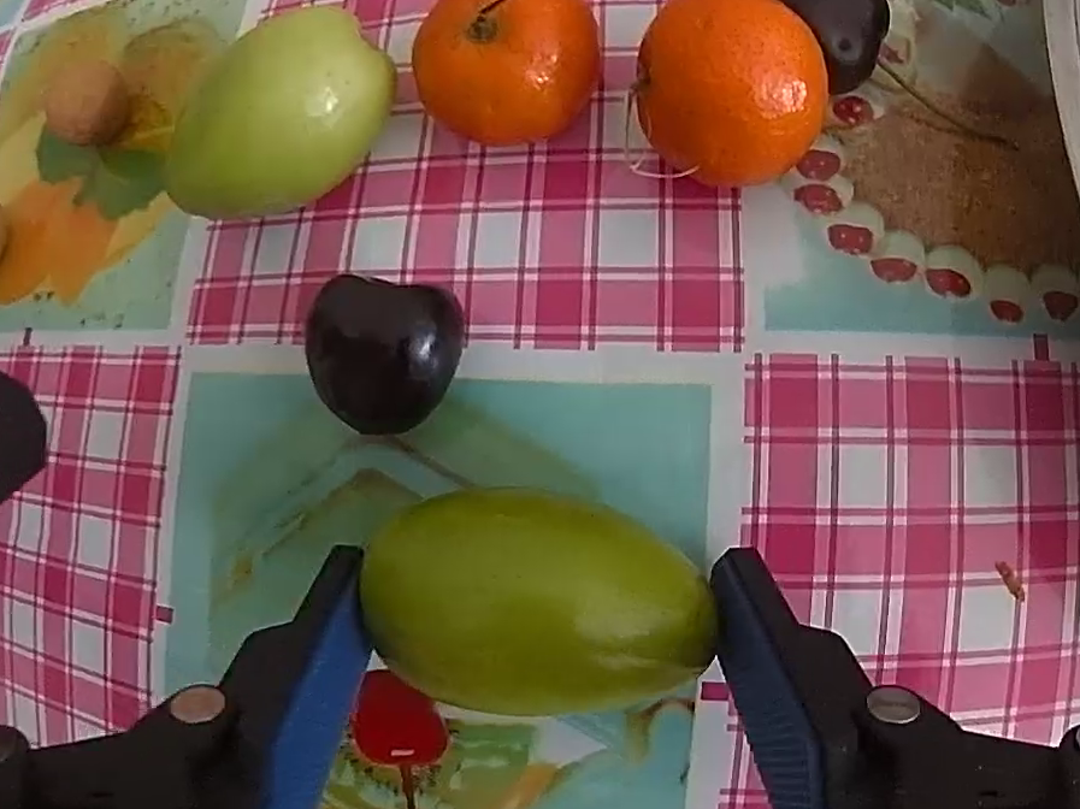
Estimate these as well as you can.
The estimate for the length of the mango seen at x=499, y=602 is 53 mm.
